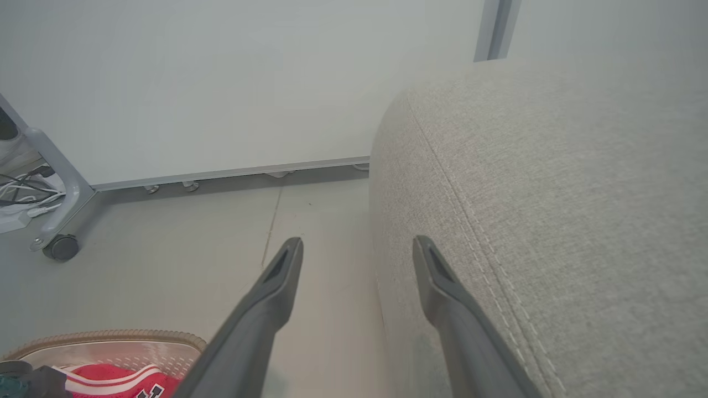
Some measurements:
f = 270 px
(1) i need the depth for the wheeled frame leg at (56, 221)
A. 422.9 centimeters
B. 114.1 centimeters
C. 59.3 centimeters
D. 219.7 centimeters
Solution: C.
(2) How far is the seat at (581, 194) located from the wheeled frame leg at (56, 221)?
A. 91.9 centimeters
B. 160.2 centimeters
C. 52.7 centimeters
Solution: A.
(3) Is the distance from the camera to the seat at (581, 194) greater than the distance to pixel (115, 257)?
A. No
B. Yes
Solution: A.
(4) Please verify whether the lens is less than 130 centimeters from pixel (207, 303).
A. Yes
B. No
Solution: A.
